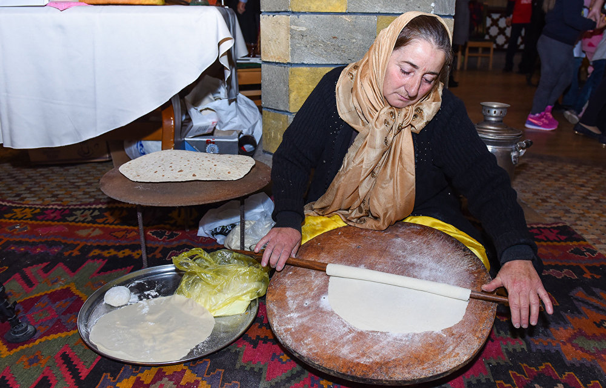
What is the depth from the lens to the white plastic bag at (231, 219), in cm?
220.9
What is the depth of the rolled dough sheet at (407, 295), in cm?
107.0
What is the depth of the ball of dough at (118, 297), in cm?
155.6
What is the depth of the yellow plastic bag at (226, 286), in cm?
159.8
